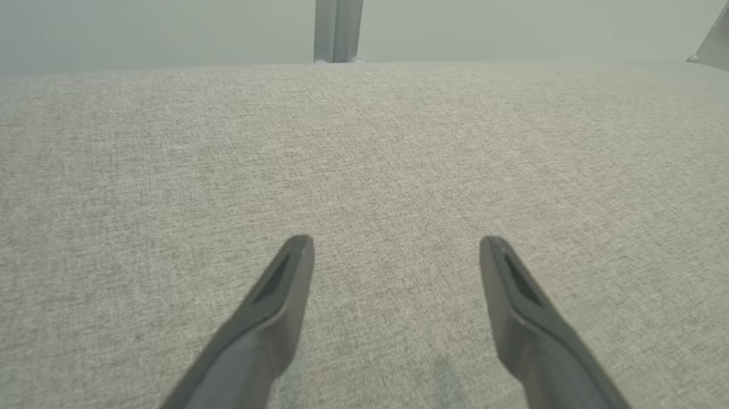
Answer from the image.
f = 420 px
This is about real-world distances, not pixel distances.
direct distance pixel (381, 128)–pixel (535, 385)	7.0 inches
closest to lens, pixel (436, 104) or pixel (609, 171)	pixel (609, 171)
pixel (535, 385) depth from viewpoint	2.8 inches
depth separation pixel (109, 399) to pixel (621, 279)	2.2 inches
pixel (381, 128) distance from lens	9.1 inches
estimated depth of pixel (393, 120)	9.5 inches
